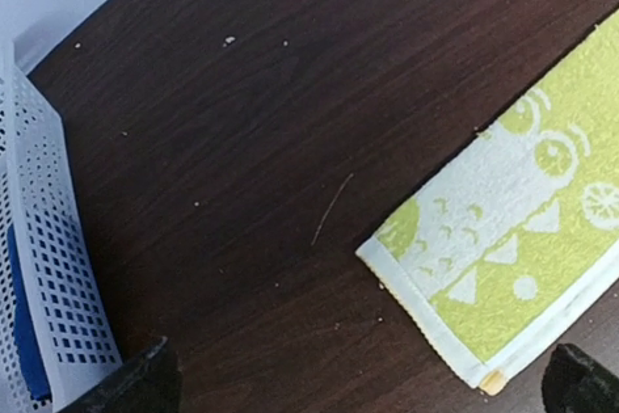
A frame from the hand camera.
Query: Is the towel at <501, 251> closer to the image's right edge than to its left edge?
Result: yes
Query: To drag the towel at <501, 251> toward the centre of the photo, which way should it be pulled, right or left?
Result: left
